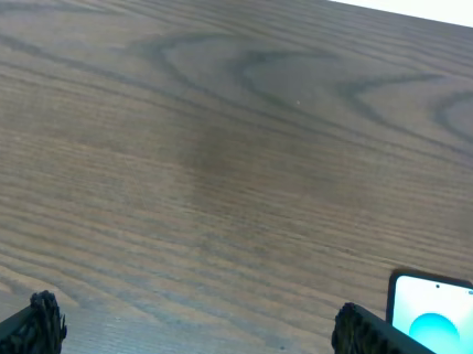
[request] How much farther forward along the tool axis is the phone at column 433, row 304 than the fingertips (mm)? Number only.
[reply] 160
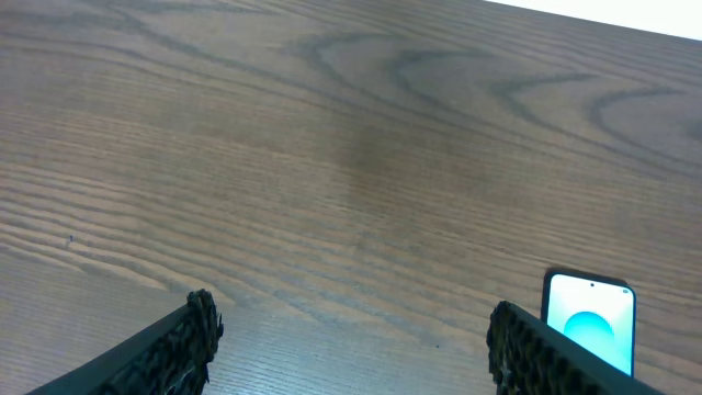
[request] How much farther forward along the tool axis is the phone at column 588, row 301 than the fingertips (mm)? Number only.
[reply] 161
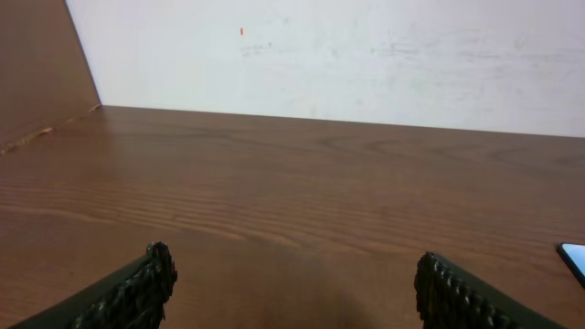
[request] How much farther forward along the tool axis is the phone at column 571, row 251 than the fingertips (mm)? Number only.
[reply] 167
